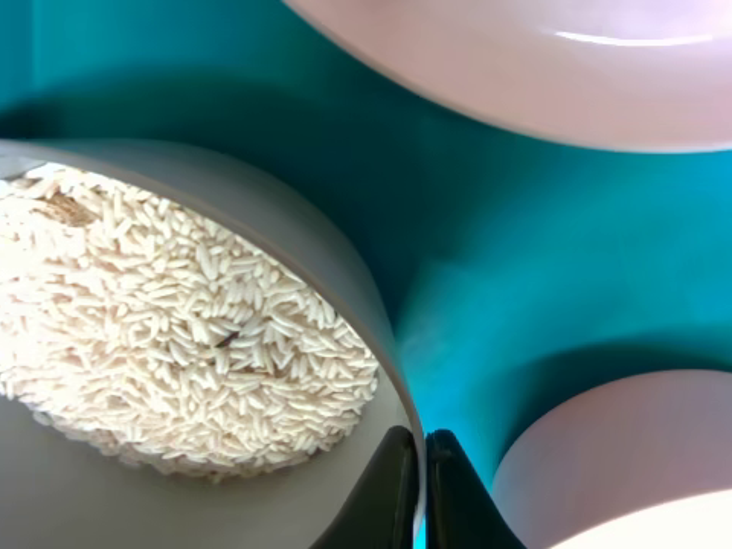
For the TCP to aim directly at the white plate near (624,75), the required in-plane correction is 0.037 m right and 0.066 m up.
The remaining forward travel before the fingers are even with the white plate is 0.024 m.
